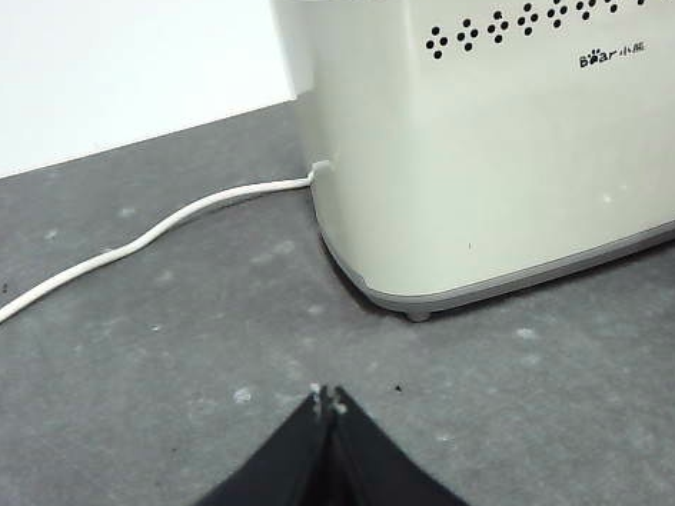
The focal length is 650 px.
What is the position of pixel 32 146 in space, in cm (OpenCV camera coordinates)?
(-33.4, -11.7, 71.5)

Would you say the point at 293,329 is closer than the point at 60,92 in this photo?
Yes

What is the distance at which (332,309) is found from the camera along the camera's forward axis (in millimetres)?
380

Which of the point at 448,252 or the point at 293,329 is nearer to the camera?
the point at 448,252

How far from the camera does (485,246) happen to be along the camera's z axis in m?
0.323

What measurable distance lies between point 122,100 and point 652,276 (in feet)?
1.890

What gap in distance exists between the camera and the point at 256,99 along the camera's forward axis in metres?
0.761

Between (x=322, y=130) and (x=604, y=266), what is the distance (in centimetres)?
17.5

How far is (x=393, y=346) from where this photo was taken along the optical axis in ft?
1.109

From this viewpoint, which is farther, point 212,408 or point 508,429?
point 212,408

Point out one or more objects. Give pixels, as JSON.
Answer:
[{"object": "white cord", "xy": [76, 270]}]

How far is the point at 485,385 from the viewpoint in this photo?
0.301m

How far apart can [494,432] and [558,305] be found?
0.096 m

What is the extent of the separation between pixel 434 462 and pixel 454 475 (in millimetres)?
11

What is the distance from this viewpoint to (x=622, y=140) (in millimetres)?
315

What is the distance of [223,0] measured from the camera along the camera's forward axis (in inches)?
27.67

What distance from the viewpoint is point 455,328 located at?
343 millimetres

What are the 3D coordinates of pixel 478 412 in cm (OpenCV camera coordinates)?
(6.3, 7.1, 28.7)
